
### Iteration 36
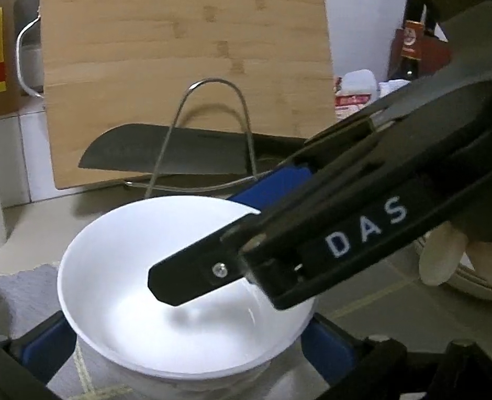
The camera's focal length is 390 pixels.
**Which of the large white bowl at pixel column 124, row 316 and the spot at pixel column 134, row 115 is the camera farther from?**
the spot at pixel column 134, row 115


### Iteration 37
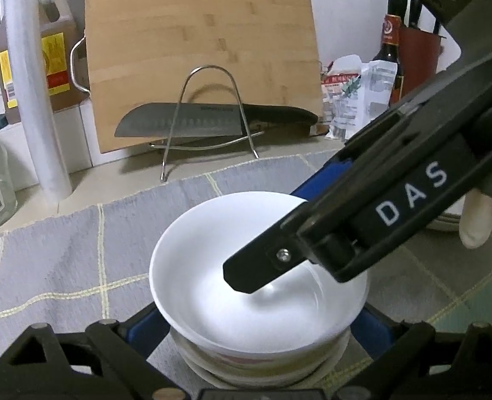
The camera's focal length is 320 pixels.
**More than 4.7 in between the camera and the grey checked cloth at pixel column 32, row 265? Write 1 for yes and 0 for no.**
1


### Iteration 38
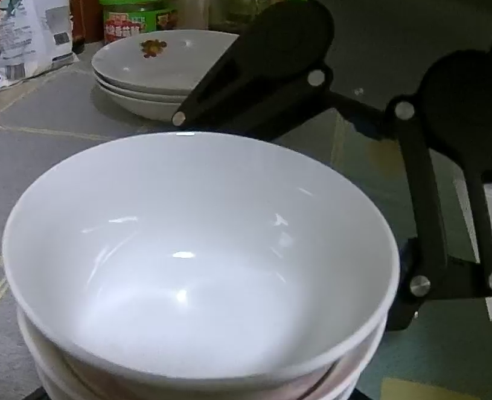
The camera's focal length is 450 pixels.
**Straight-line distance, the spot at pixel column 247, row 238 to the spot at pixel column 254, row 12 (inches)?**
22.2 in

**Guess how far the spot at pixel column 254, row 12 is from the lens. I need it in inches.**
25.1 in

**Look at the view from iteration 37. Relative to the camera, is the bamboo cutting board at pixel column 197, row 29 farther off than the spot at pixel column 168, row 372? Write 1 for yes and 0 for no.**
1

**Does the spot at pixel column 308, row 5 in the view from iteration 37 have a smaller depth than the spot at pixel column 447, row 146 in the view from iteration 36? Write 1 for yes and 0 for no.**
0

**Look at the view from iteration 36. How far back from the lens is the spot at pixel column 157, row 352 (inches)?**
6.2 in

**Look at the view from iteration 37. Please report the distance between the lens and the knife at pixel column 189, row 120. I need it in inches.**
16.3 in

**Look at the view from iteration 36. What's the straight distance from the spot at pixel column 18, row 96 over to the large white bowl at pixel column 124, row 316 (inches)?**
12.4 in

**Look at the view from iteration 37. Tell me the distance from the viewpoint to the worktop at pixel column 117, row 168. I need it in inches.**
18.4 in

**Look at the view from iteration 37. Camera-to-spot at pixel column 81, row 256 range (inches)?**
11.7 in

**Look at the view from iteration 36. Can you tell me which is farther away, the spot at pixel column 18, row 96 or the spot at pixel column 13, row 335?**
the spot at pixel column 18, row 96

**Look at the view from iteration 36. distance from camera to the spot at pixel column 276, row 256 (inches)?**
3.7 in

